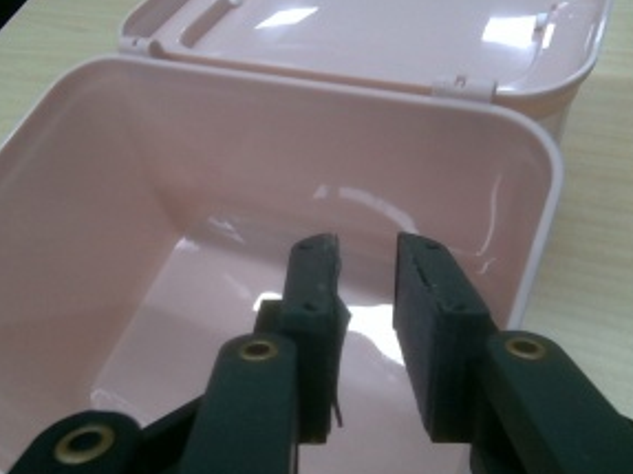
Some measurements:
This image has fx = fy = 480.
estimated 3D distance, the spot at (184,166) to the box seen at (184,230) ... 5.4 cm.
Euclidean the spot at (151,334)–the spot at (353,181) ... 15.8 cm.
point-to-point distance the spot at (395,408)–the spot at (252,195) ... 14.0 cm.
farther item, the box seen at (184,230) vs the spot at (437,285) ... The box seen at (184,230).
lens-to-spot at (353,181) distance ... 22.1 cm.
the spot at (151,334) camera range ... 28.7 cm.
